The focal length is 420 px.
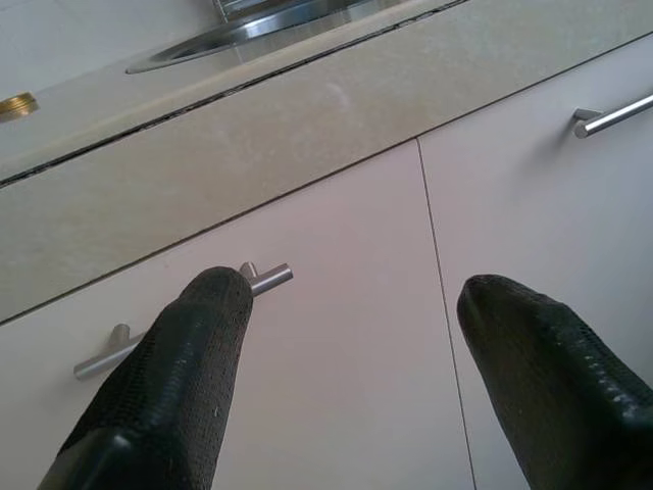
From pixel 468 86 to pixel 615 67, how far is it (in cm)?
14.5

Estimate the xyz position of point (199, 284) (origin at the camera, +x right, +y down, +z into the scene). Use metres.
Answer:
(-0.027, 0.008, 0.087)

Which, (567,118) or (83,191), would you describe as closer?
(83,191)

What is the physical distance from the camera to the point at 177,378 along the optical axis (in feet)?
0.199

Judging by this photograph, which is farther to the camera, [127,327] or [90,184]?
[127,327]

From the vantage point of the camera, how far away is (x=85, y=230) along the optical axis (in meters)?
0.236

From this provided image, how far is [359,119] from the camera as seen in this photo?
26.9cm

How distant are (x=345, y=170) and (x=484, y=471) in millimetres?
515

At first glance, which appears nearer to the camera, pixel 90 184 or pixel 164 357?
pixel 164 357

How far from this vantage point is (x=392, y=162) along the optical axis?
0.983ft

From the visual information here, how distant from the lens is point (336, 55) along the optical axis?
0.243m

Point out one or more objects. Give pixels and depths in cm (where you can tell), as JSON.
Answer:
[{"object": "counter", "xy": [307, 134], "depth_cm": 25.9}, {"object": "silver bar handle", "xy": [271, 279], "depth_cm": 26.7}, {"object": "small gold lid", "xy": [15, 105]}, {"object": "steel sink", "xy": [256, 29]}]

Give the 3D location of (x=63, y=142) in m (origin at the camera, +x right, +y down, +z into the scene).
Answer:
(-0.138, -0.054, 0.215)

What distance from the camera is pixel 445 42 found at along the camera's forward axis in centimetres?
26.5

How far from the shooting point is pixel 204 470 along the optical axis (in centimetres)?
6.6

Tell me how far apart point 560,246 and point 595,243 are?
4.9 centimetres

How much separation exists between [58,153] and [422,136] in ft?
0.743

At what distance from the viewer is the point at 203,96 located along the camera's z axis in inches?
8.97
